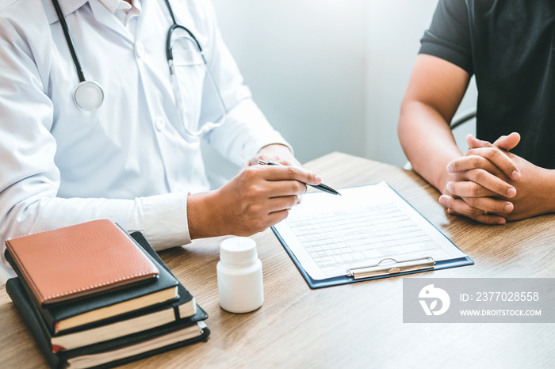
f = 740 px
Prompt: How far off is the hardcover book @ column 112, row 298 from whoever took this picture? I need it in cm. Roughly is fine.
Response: 80 cm

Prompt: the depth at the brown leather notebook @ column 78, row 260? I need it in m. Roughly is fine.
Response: 0.84 m

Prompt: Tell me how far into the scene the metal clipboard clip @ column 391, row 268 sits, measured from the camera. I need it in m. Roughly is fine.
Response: 0.96 m

